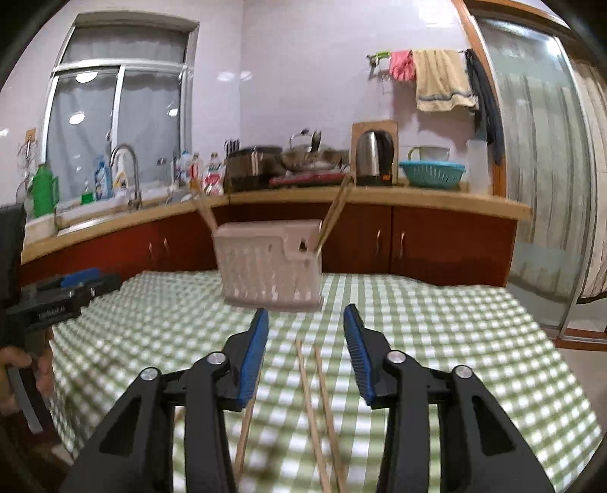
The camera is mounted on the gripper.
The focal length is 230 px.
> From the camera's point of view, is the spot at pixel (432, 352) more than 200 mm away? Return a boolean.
True
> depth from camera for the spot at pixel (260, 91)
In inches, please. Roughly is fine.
55 in from the camera.
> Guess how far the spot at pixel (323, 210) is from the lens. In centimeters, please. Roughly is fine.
75 cm, roughly.
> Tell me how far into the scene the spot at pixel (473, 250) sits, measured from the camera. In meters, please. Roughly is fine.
About 0.51 m from the camera.
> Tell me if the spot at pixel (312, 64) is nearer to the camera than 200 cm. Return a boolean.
True
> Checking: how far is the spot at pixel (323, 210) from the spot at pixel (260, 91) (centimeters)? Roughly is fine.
132 cm
